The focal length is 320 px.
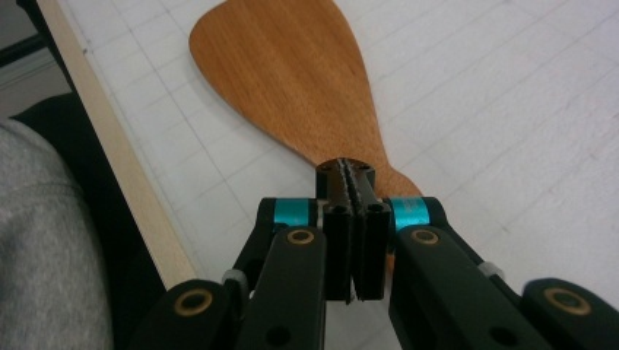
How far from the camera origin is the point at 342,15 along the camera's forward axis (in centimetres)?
16.1

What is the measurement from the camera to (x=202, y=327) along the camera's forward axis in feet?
0.156

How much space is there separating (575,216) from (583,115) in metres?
0.047

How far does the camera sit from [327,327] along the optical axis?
0.105m

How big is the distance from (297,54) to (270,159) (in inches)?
2.00

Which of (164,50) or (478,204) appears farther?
(164,50)

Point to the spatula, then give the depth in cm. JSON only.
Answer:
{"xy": [292, 72], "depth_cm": 14.0}

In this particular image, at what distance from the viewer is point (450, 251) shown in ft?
0.202

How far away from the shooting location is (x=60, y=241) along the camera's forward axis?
0.685 ft

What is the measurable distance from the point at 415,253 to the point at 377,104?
9.4 cm

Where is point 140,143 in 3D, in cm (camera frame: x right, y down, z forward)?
(-7.7, -1.4, 14.5)

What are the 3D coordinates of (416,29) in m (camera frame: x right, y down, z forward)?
(0.054, -0.073, 0.159)

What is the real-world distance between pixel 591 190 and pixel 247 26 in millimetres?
165

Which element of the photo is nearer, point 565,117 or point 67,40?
point 565,117

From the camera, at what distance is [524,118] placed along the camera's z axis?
0.132 meters

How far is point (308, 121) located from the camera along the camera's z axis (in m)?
0.124

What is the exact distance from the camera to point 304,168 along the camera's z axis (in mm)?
129

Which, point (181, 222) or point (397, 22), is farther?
point (397, 22)
